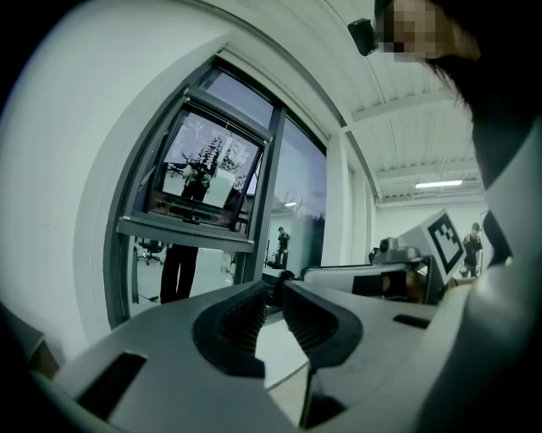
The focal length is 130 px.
Find the distance between the spot at pixel (273, 270) and the camera. In m, please.
1.07 m

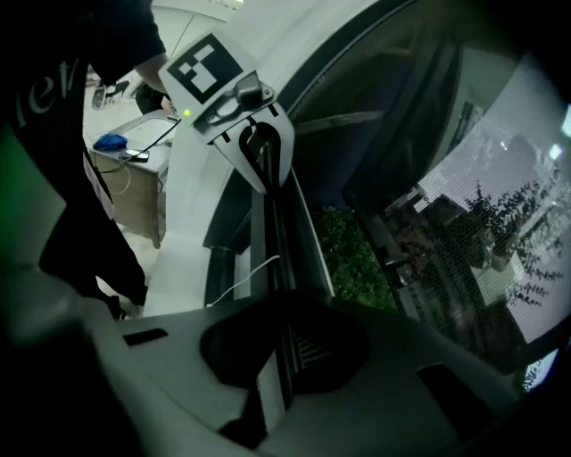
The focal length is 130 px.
Find the distance between the spot at pixel (351, 223) and the camera. In m, please.
0.63 m

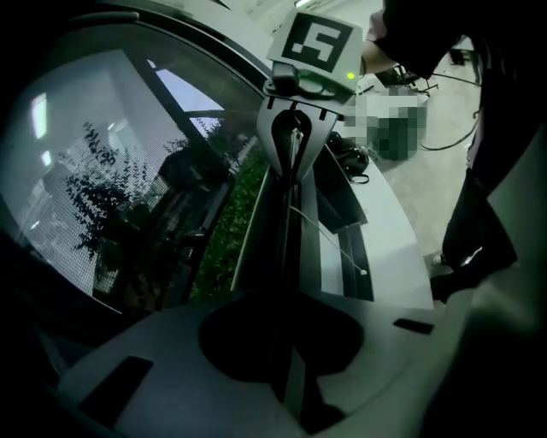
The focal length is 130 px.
Find the distance between the spot at pixel (373, 222) and the camera. In m, please.
0.65 m

